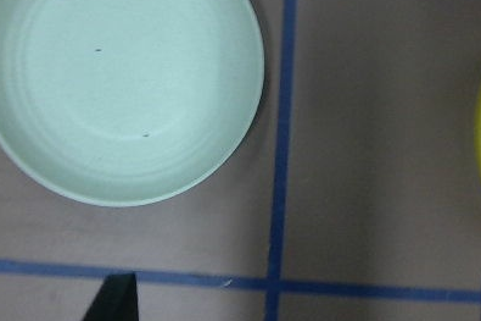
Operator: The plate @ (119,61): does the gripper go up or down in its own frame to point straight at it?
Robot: Up
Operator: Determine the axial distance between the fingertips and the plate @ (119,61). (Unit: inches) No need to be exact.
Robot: 10 inches
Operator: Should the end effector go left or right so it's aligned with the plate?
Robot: Left
